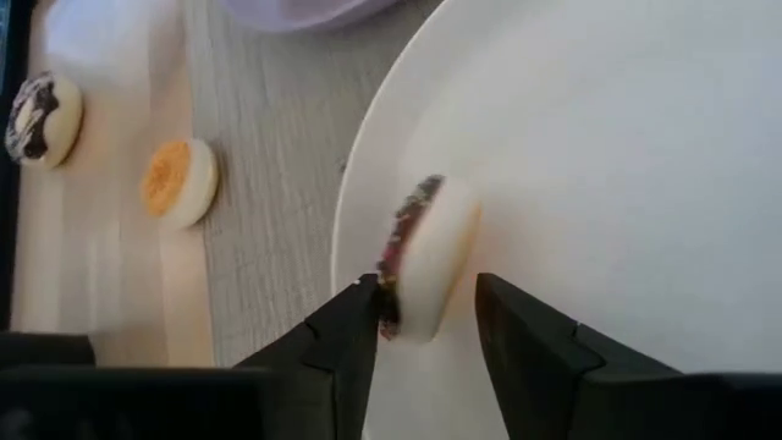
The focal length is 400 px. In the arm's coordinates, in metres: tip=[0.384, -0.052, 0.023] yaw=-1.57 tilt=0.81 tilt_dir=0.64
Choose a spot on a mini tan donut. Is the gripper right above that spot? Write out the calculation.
Mini tan donut: pixel (420, 256)
Where the gripper would land: (431, 293)
Error right in the picture ~ 0.004 m
Error up in the picture ~ 0.008 m
Picture right, in the arm's axes = (cos(yaw), sin(yaw)) = (cos(-1.57), sin(-1.57)) = (0.001, -1.000)
Picture up, in the arm's axes = (-sin(yaw), cos(yaw)) = (1.000, 0.001)
Move = error right * picture right + error up * picture up = 0.004 * (0.001, -1.000) + 0.008 * (1.000, 0.001) = (0.008, -0.004) m
Target = tip + move = (0.384, -0.052) + (0.008, -0.004) = (0.392, -0.056) m
Distance to move = sqrt(0.008**2 + (-0.004)**2) = 0.009 m
Lined up (within 0.02 m)? 0.009 < 0.02, so yes
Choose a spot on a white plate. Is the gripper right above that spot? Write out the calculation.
White plate: pixel (635, 159)
Where the gripper would land: (431, 293)
Error right in the picture ~ 0.054 m
Error up in the picture ~ 0.038 m
Picture right, in the arm's axes = (cos(yaw), sin(yaw)) = (cos(-1.57), sin(-1.57)) = (0.001, -1.000)
Picture up, in the arm's axes = (-sin(yaw), cos(yaw)) = (1.000, 0.001)
Move = error right * picture right + error up * picture up = 0.054 * (0.001, -1.000) + 0.038 * (1.000, 0.001) = (0.038, -0.054) m
Target = tip + move = (0.384, -0.052) + (0.038, -0.054) = (0.422, -0.106) m
Distance to move = sqrt(0.038**2 + (-0.054)**2) = 0.066 m
Lined up (within 0.02 m)? 0.066 >= 0.02, so no
